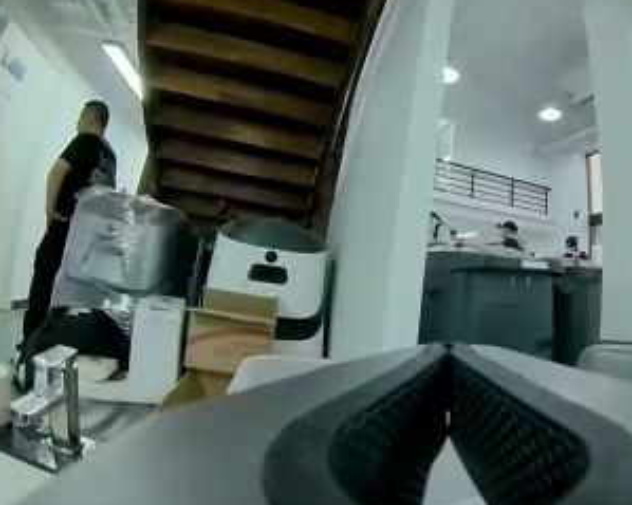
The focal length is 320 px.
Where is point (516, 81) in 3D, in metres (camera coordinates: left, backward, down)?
(-3.301, -4.211, -2.979)

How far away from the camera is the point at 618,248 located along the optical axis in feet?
2.642

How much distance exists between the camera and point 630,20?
65.9 centimetres

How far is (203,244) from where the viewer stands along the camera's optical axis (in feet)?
7.623

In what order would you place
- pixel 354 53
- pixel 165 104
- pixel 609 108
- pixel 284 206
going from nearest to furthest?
1. pixel 609 108
2. pixel 354 53
3. pixel 165 104
4. pixel 284 206

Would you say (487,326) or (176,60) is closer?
(487,326)

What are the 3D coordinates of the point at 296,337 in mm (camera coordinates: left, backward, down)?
(91, -1468, 366)

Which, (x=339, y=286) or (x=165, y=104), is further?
(x=165, y=104)

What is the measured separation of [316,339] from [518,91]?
5.690 metres

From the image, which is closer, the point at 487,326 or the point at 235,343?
the point at 487,326

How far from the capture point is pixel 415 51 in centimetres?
88.9

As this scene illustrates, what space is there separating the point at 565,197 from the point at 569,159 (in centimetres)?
110.0

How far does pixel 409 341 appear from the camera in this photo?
2.652ft

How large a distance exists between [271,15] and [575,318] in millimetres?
2135

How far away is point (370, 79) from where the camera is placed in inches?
70.66

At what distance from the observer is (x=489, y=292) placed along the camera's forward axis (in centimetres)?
95.0

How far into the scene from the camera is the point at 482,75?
172.96 inches

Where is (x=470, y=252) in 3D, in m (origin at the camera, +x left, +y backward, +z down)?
(-0.482, -0.944, 0.013)

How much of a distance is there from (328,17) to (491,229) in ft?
17.832

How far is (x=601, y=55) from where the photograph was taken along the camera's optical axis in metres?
0.822

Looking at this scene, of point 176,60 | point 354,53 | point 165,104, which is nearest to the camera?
point 354,53

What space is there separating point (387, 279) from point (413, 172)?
0.299 meters

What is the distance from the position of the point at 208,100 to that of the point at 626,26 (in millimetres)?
2270
